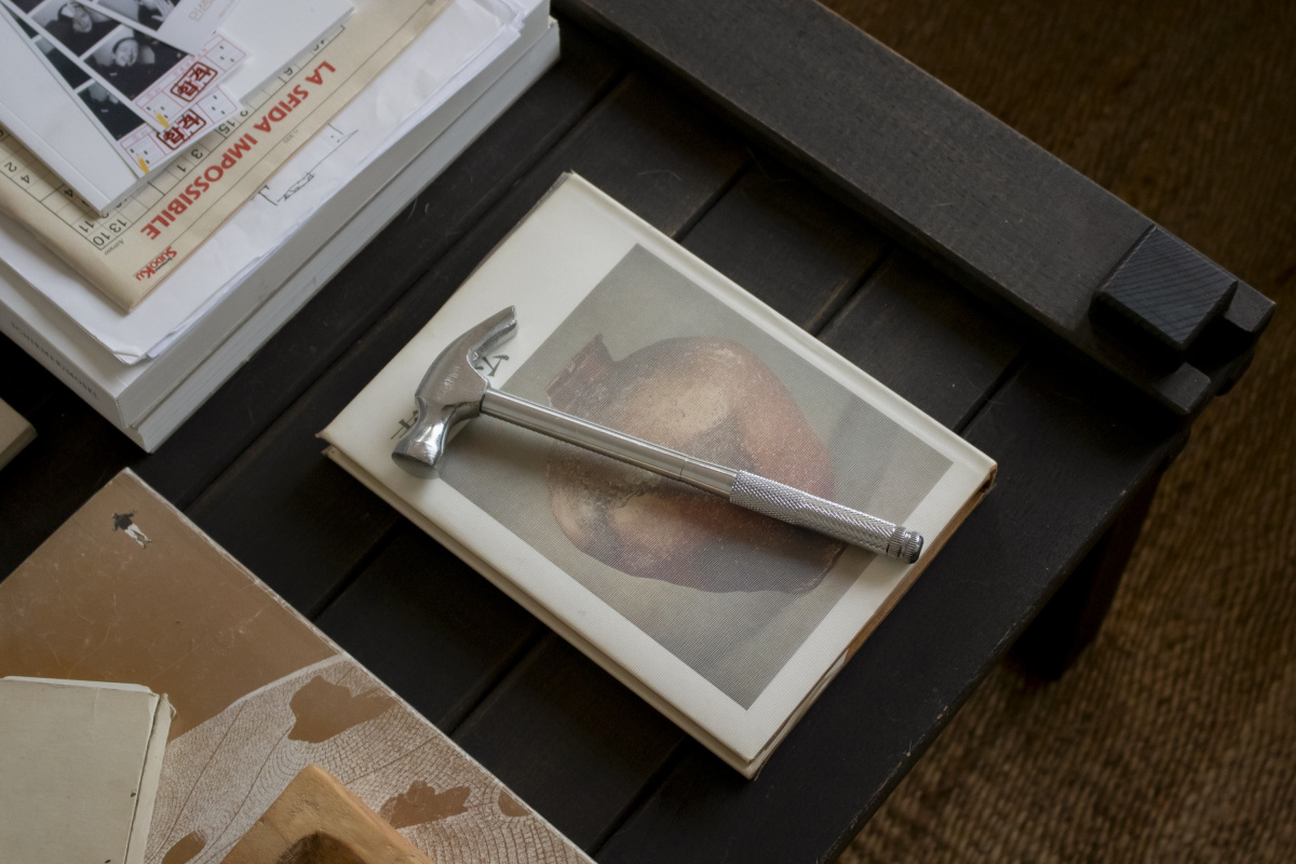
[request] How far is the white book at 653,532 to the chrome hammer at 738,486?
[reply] 4.7cm
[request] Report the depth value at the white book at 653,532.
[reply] 84.8cm
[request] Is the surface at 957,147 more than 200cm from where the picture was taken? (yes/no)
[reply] no
